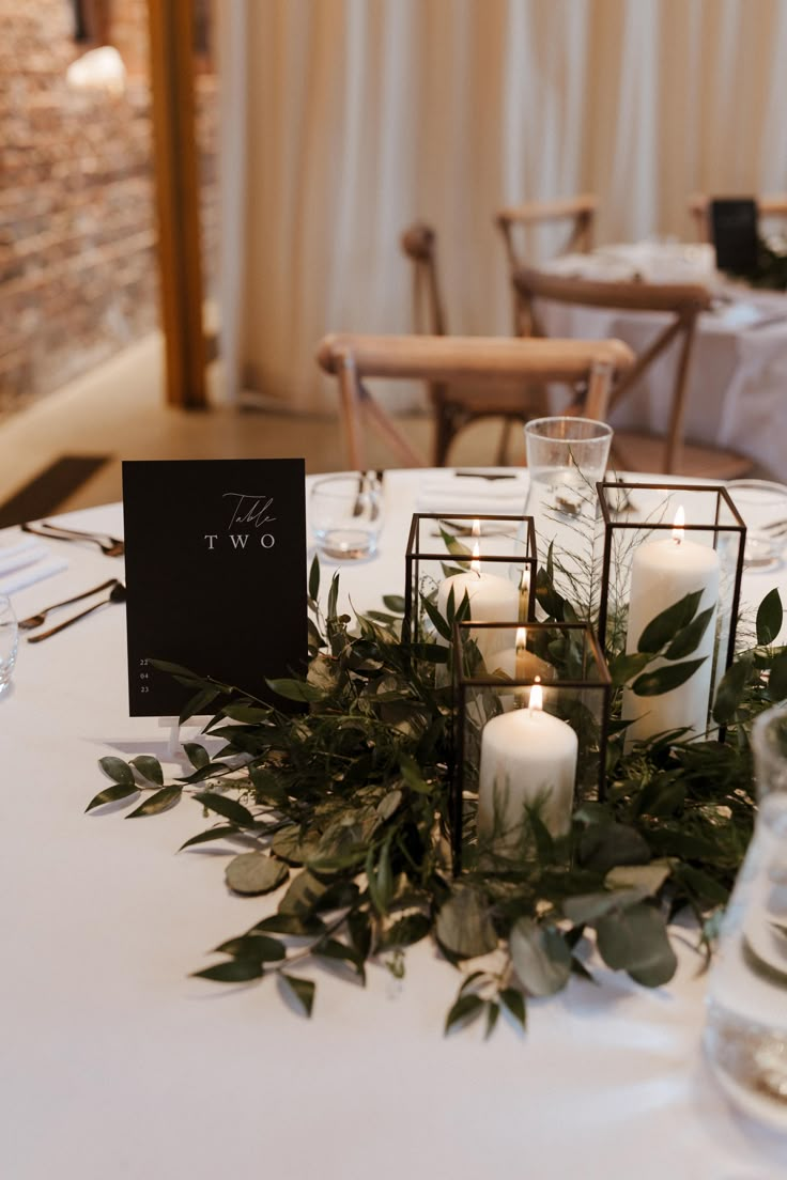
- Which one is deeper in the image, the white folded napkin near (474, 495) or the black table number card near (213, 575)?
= white folded napkin
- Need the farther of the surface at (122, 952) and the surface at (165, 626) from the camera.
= surface at (165, 626)
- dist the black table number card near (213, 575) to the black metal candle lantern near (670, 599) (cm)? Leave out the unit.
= 38
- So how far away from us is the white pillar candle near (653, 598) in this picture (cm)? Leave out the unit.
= 142
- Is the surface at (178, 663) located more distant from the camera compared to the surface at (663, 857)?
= yes
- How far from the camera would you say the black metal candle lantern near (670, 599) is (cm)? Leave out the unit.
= 141
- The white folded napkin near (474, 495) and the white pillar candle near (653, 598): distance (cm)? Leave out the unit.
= 67
